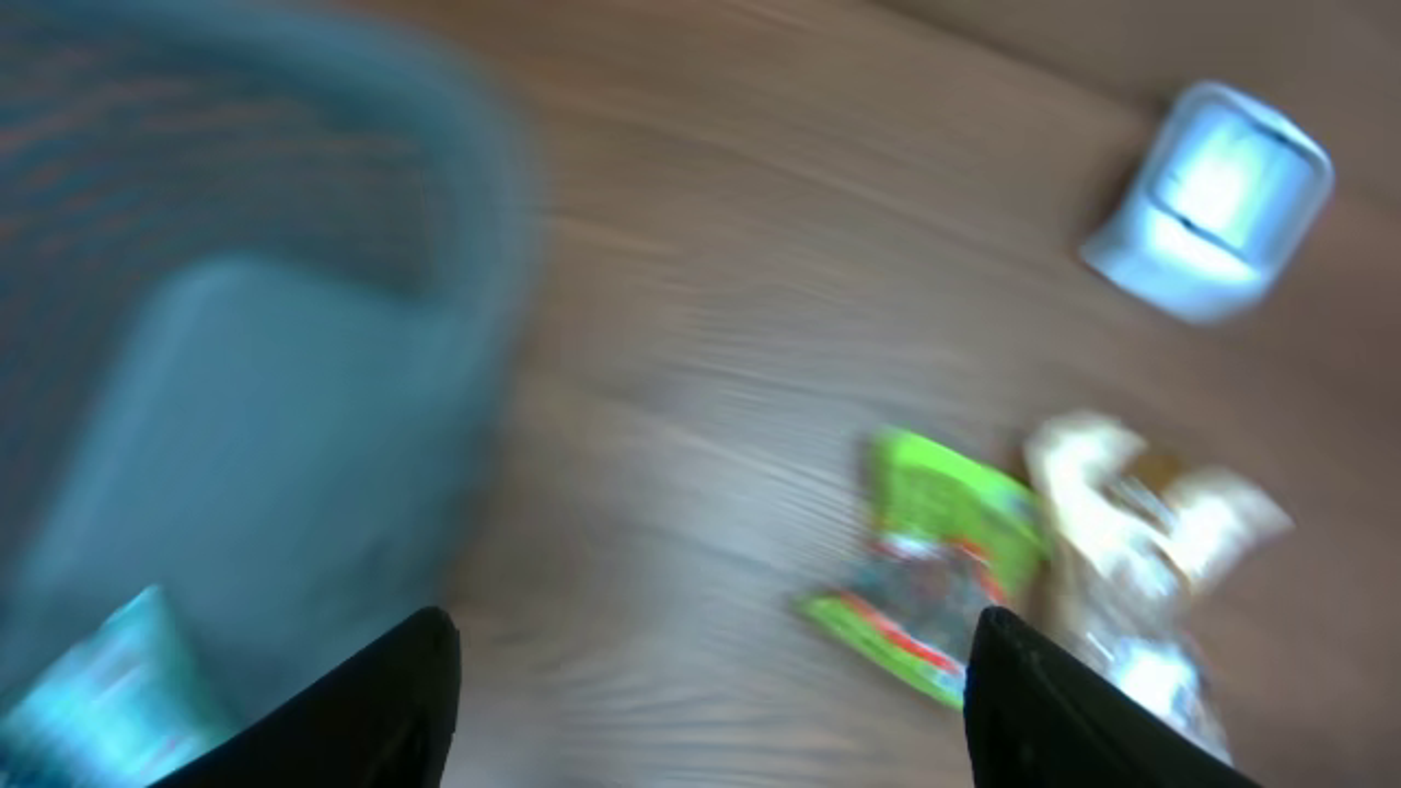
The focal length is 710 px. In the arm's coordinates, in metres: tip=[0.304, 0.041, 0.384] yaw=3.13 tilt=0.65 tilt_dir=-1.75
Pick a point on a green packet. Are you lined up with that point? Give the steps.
Green packet: at (955, 554)
Spot straight below the gripper: (626, 550)
Offset right in the image ≈ 0.213 m
Offset up in the image ≈ 0.000 m
Image right, in the arm's axes = (cos(yaw), sin(yaw)) = (cos(3.13), sin(3.13)) = (-1.000, 0.012)
Image up, in the arm's axes = (-sin(yaw), cos(yaw)) = (-0.012, -1.000)
Move = offset right × image right + offset up × image up = 0.213 × (-1.000, 0.012) + 0.000 × (-0.012, -1.000) = (-0.213, 0.003) m
New position = tip + move = (0.304, 0.041) + (-0.213, 0.003) = (0.091, 0.044) m
Distance to move = √((-0.213)² + 0.003²) = 0.213 m
Lined up (within 0.02 m)? 0.213 ≥ 0.02, so no
